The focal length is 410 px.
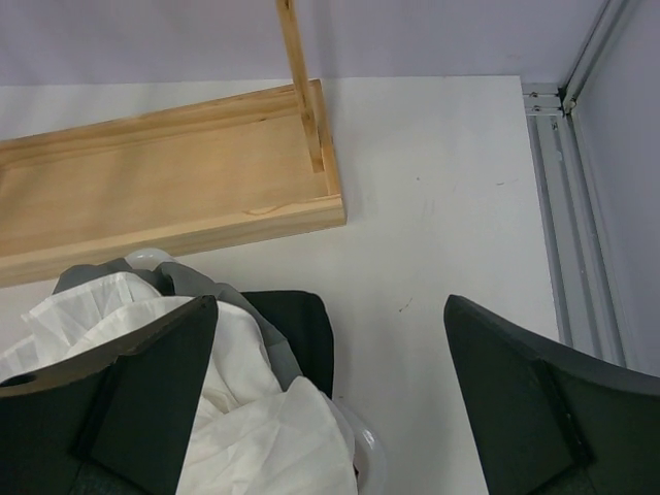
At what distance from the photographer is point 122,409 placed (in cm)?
8.3

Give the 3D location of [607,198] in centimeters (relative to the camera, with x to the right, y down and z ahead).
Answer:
(37.3, -7.3, 54.5)

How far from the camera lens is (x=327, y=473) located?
0.258 meters

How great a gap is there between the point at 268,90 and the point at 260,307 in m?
0.389

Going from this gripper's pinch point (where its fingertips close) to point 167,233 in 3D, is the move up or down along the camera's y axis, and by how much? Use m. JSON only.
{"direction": "up", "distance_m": 0.043}

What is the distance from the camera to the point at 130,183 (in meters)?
0.620

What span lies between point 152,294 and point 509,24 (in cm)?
59.2

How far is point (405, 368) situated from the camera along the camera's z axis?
1.490ft

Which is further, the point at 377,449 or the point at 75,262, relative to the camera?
the point at 75,262

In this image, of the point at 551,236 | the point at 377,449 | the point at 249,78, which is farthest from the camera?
the point at 249,78

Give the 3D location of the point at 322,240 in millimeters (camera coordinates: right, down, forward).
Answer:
(-16, -15, 542)

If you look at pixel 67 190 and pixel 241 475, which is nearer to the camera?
pixel 241 475

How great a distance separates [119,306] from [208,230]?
186 mm

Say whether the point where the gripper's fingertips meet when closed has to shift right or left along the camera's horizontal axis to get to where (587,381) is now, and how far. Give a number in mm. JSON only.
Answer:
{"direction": "right", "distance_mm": 46}

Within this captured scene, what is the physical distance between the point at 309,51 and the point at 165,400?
2.132 feet

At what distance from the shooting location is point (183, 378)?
0.117 m

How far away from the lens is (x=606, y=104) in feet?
1.843

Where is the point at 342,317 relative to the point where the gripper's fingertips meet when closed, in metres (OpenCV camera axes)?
(0.012, 0.060, 0.341)

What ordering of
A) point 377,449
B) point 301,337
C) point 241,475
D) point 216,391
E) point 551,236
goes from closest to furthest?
point 241,475
point 216,391
point 301,337
point 377,449
point 551,236

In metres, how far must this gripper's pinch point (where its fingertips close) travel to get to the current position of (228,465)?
0.151

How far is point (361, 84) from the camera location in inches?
26.45

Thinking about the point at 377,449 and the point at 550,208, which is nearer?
the point at 377,449

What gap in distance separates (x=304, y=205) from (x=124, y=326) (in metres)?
0.253

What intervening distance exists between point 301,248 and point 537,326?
302mm

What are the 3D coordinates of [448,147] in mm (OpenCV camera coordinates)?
(167, -153, 592)

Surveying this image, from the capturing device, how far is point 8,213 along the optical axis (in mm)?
618

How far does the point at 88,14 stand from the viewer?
626 mm
